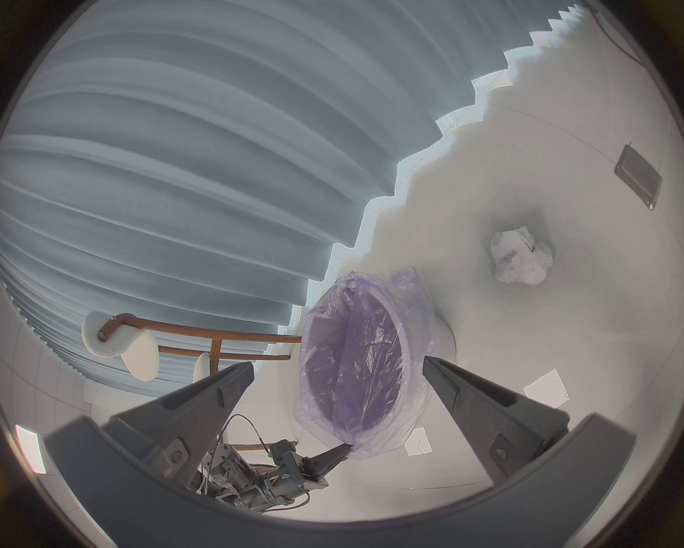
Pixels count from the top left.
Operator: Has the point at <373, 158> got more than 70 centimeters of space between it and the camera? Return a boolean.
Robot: false
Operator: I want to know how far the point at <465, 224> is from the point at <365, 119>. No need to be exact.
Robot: Between the point at <465, 224> and the point at <365, 119>, the distance is 37 centimeters.
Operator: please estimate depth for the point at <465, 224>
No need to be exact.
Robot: From where the picture was taken, the point at <465, 224> is about 38 centimeters away.
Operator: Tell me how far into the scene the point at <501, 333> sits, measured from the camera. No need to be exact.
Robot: The z-distance from the camera to the point at <501, 333> is 27 centimeters.
